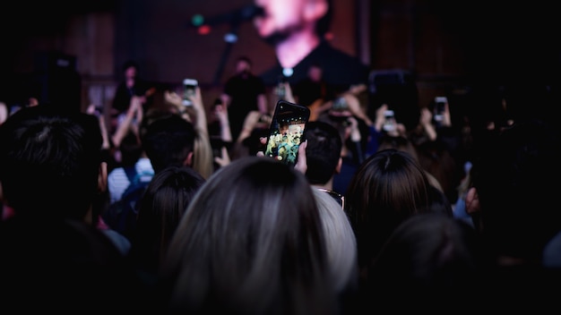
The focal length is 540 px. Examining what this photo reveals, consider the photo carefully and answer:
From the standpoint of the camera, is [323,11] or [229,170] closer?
[229,170]

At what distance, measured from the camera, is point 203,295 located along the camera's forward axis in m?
1.23

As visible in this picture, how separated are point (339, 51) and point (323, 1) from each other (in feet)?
2.83

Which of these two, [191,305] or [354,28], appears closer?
[191,305]

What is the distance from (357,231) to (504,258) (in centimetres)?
74

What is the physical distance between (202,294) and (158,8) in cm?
813

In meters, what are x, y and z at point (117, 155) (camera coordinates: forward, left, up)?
(5.41, 1.64, 0.02)

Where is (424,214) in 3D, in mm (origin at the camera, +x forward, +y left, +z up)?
(1411, -377, -149)

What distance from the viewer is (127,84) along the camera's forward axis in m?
7.61

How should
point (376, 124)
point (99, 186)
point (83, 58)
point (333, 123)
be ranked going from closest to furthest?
1. point (99, 186)
2. point (333, 123)
3. point (376, 124)
4. point (83, 58)

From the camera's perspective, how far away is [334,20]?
9047mm

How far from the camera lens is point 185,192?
6.95 feet

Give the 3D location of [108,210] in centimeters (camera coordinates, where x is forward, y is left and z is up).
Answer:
(323, 103, -32)

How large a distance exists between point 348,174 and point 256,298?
240 centimetres

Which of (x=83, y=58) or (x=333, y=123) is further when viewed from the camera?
(x=83, y=58)

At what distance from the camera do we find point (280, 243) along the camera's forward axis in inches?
49.6

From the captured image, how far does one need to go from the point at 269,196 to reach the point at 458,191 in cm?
279

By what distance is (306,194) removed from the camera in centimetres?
133

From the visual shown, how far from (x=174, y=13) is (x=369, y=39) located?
3.28 m

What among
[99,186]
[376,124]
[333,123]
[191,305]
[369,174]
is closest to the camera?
[191,305]

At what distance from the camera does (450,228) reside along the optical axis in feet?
4.21

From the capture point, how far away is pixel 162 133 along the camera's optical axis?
10.4ft

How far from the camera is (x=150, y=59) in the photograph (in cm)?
864
